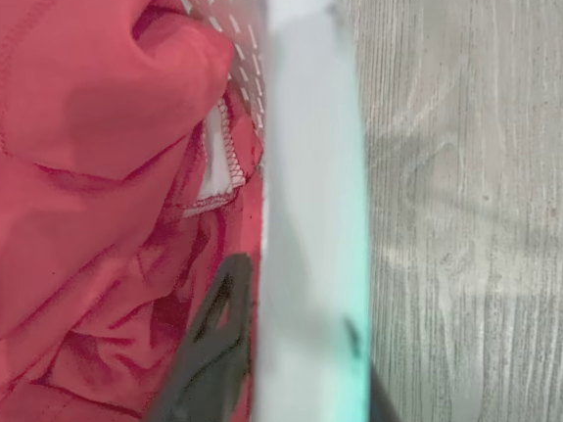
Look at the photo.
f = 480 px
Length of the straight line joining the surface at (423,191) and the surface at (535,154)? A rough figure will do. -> About 0.05m, straight-line.
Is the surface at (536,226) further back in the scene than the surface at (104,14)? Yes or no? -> Yes.
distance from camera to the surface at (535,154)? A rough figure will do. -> Roughly 0.22m.
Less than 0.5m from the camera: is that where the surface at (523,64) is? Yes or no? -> Yes.
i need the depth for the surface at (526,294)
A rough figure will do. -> 0.22m.
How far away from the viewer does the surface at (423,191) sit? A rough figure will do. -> I'd estimate 0.23m.
